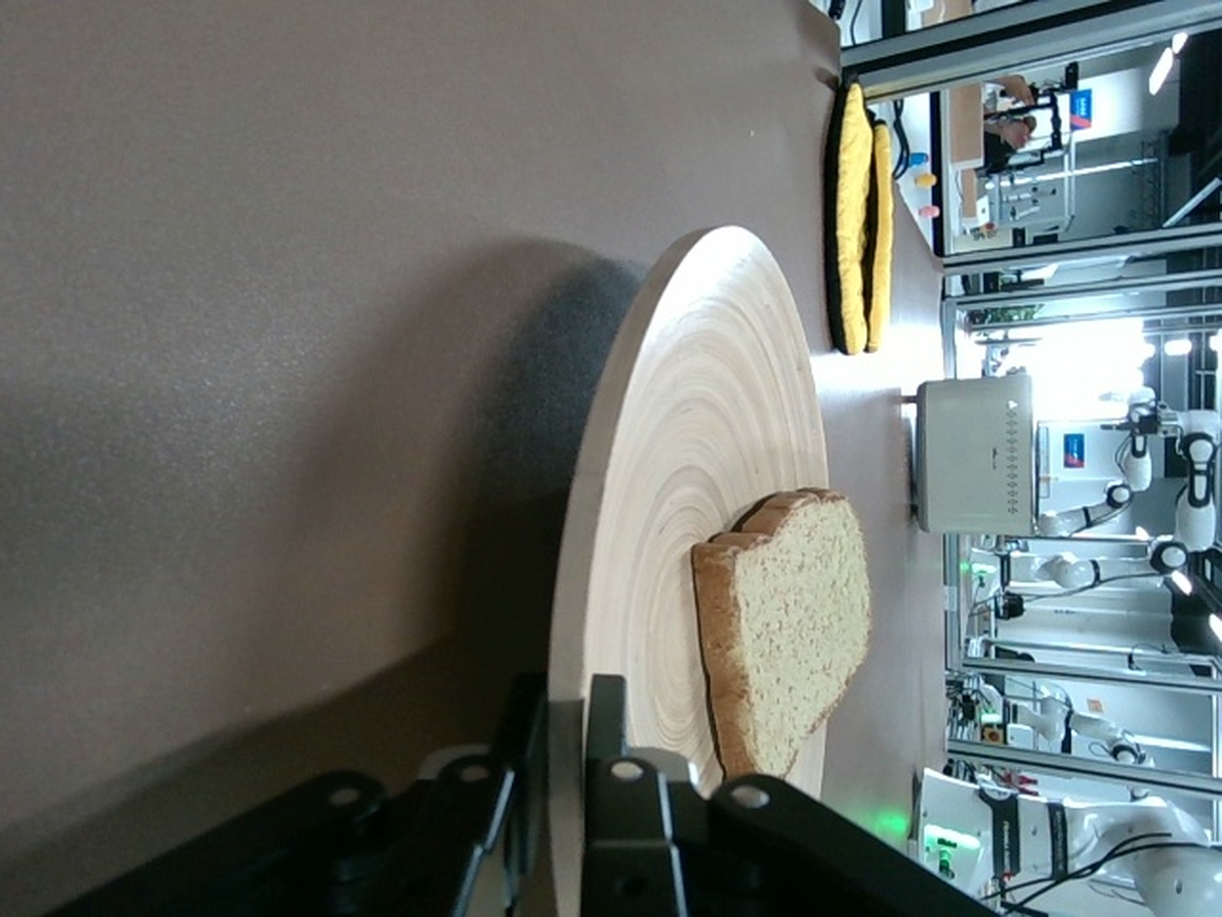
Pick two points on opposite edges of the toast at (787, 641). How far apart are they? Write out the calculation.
True size ≈ 11.8 cm
Edge pixels: (771, 495), (800, 753)
Size in pixels = sqrt((800 - 771)^2 + (753 - 495)^2) = 260 px
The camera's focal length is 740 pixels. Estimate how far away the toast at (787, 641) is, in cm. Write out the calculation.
Distance from the camera = focal length * true size / size in pixels = 740 * 11.8 / 260 = 33.6 cm
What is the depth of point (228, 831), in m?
0.102
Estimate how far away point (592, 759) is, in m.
0.125
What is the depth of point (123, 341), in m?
0.123
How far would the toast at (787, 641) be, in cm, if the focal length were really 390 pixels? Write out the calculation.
Distance from the camera = focal length * true size / size in pixels = 390 * 11.8 / 260 = 17.7 cm
